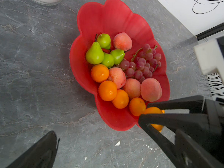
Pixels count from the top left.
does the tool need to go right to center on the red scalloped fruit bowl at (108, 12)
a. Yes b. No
b. No
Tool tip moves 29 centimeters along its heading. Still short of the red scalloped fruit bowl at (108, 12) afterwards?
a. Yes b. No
b. No
